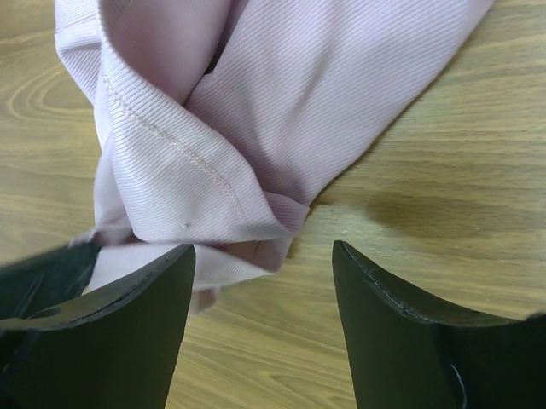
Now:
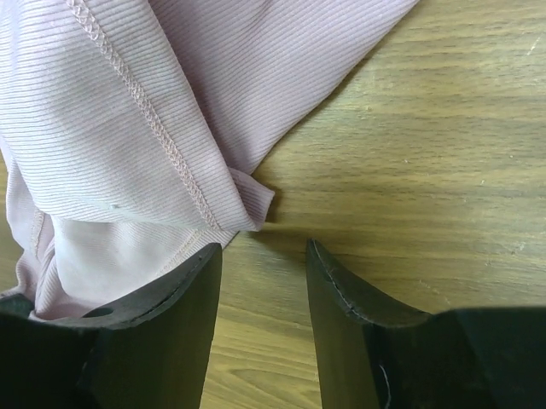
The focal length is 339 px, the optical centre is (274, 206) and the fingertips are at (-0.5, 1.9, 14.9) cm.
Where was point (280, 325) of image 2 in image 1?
[308, 343]
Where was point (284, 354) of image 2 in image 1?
[313, 366]
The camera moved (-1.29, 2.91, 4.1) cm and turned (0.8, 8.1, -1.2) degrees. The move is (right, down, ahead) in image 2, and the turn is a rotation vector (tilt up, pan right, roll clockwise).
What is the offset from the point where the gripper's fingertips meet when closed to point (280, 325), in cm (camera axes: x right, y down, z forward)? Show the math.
Same point in image 1: (308, 343)
Lens distortion: small
Corrected for the turn = (308, 343) rotated by (-0.8, -8.1, 1.2) degrees = (257, 348)
Parallax in x = 257 - 280 = -23 px
Pixels from centre = 257 - 274 = -17 px
Depth = (focal length * move right - pixels from centre * move ahead) / parallax = (339 * (-1.29) - (-17) * 4.1) / (-23) = (-437.31 - (-69.7)) / (-23) = -367.61 / (-23) = 16.0 cm
Right of the camera = (x - centre x) * depth / focal length = (280 - 274) * 16.0 / 339 = 0.3 cm
Down from the camera = (y - centre y) * depth / focal length = (325 - 206) * 16.0 / 339 = 5.6 cm
Offset = (right, down, depth) - fingertips = (0.3, 5.6, 16.0) - (-0.5, 1.9, 14.9) = (0.8, 3.7, 1.1) cm
Between the fingers? no
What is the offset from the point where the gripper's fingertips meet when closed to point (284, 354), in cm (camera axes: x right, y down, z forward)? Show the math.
Same point in image 1: (313, 366)
Lens distortion: small
Corrected for the turn = (313, 366) rotated by (-0.8, -8.1, 1.2) degrees = (262, 371)
Parallax in x = 262 - 284 = -22 px
Pixels from centre = 262 - 274 = -12 px
Depth = (focal length * move right - pixels from centre * move ahead) / parallax = (339 * (-1.29) - (-12) * 4.1) / (-22) = (-437.31 - (-49.2)) / (-22) = -388.11 / (-22) = 17.6 cm
Right of the camera = (x - centre x) * depth / focal length = (284 - 274) * 17.6 / 339 = 0.5 cm
Down from the camera = (y - centre y) * depth / focal length = (354 - 206) * 17.6 / 339 = 7.7 cm
Offset = (right, down, depth) - fingertips = (0.5, 7.7, 17.6) - (-0.5, 1.9, 14.9) = (1.0, 5.8, 2.7) cm
Between the fingers? no
